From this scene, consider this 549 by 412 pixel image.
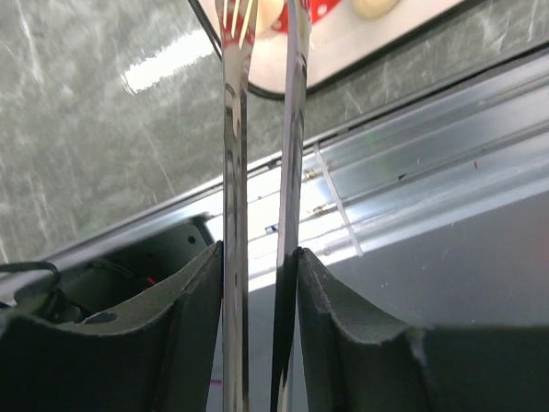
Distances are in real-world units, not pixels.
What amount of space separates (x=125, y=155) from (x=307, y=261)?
211mm

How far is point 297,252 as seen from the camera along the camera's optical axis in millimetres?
141

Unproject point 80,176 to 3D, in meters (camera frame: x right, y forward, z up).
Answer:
(-0.157, 0.290, 0.024)

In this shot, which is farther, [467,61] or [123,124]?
[123,124]

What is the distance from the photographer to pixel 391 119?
0.811 ft

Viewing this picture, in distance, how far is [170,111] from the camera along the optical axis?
264 millimetres

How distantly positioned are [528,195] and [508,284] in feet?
0.235

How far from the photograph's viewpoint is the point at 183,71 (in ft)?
0.832

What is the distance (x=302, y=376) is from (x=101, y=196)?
237 millimetres

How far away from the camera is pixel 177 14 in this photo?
0.242 meters

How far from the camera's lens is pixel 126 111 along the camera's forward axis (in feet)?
0.879

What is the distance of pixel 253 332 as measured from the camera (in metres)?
0.319

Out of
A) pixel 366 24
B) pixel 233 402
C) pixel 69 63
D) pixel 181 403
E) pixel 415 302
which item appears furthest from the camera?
pixel 415 302

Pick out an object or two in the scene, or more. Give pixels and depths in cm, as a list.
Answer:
- metal rail [424,125]: 24.6 cm
- strawberry tray [414,24]: 22.1 cm

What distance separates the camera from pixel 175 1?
9.42 inches

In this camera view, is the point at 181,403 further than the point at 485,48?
No

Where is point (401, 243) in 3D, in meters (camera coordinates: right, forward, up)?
(0.097, 0.275, -0.029)

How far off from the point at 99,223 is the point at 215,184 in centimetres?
11.0
